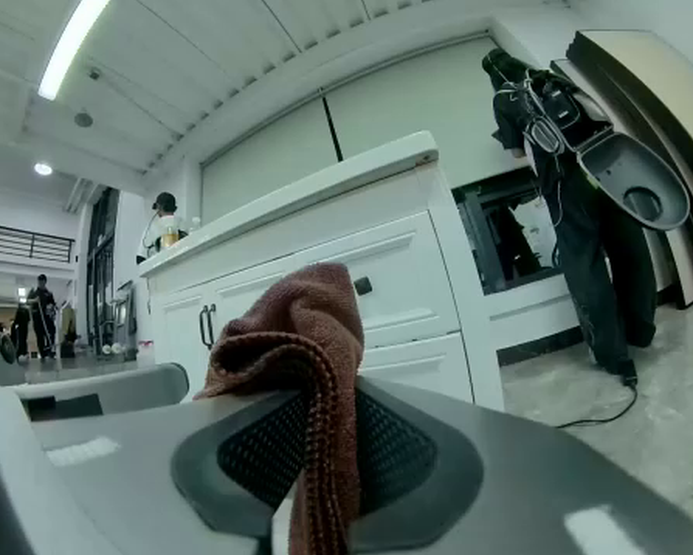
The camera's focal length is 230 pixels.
> What's farther from the viewpoint: the spot at <179, 179> or the spot at <334, 115>?
Checking the spot at <179, 179> against the spot at <334, 115>, the farther from the camera turns out to be the spot at <179, 179>.
> What depth would a depth sensor at the camera report for the spot at <380, 354> (mm)?
The spot at <380, 354> has a depth from the camera of 426 millimetres.
> Which is farther out, the spot at <278, 233> or the spot at <134, 317>?
In terms of distance to the camera, between the spot at <278, 233> and the spot at <134, 317> the larger belongs to the spot at <134, 317>.
> Given 490 millimetres, is the spot at <532, 340> nearer the camera than that? Yes or no?
no
> The spot at <393, 464> — depth (mm)?
The depth at the spot at <393, 464> is 73 millimetres.
